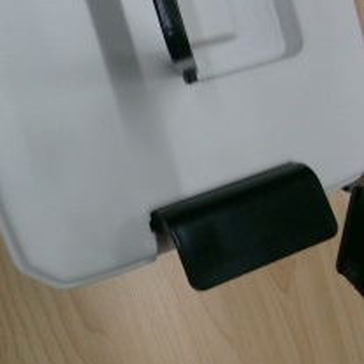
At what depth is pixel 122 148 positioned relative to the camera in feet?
0.48

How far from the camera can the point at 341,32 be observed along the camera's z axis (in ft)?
0.59

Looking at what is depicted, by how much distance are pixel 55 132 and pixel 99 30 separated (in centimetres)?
4.2

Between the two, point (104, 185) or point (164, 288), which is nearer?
point (104, 185)

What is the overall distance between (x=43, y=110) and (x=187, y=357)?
0.25 meters

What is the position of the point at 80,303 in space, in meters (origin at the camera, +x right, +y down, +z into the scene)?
(-0.077, 0.092, 0.281)

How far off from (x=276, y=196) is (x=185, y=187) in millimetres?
35

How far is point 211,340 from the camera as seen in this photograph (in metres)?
0.32

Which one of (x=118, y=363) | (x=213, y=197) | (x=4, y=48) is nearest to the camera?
(x=4, y=48)

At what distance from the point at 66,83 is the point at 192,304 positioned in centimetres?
23.1

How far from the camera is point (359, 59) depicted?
0.18 metres

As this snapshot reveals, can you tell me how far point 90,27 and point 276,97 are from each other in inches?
3.25

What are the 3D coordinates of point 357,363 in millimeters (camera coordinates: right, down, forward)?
(157, 164, 379)

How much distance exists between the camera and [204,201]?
0.15 meters

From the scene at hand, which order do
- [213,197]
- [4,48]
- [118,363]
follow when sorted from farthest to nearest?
[118,363], [213,197], [4,48]

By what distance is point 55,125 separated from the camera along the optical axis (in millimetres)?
136

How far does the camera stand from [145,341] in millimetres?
301

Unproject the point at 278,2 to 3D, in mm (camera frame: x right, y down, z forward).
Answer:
(41, -78, 173)

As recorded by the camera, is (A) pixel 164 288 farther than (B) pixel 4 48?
Yes

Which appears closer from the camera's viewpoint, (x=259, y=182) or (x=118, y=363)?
(x=259, y=182)

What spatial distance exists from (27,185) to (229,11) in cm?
11.0

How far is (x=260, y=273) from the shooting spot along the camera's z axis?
0.34m

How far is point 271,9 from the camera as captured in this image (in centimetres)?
17.2
